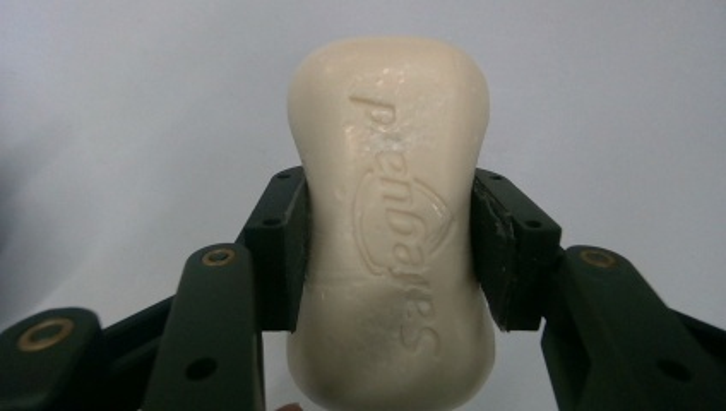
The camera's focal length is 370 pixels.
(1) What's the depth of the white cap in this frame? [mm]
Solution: There isn't a white cap in this view.
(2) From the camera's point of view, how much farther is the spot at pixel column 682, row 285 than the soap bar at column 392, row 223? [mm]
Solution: around 86 mm
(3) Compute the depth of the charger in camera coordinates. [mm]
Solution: I don't see a charger.
